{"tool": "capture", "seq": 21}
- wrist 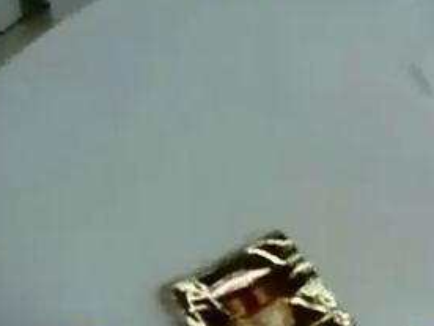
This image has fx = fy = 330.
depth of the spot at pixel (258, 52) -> 29.6 centimeters
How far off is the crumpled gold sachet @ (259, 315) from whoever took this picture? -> 12.5 centimeters
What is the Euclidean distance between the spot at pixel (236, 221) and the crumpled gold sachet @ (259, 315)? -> 5.1 centimeters
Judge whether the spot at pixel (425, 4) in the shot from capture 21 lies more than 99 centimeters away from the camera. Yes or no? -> No
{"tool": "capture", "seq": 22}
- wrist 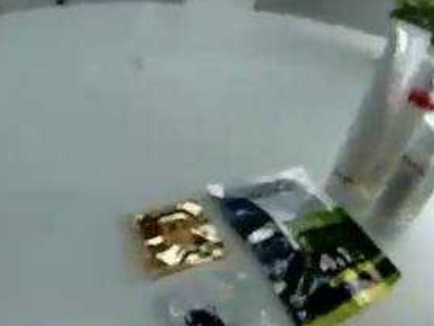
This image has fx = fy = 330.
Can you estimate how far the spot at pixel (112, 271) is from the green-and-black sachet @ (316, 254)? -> 16.1 centimeters
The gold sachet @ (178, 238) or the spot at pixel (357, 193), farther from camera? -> The spot at pixel (357, 193)
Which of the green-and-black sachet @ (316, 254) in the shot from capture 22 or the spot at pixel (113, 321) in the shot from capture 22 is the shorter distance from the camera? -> The spot at pixel (113, 321) in the shot from capture 22
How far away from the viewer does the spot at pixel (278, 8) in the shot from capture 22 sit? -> 311.0 centimeters
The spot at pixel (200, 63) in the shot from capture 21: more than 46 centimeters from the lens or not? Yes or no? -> No
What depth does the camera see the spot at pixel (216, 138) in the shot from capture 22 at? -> 38.1 centimeters
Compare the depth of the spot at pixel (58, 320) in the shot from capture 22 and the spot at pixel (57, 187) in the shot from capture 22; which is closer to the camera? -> The spot at pixel (58, 320) in the shot from capture 22
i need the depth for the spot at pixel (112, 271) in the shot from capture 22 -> 22.1 centimeters
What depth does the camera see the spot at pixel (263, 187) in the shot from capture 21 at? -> 17.7 centimeters
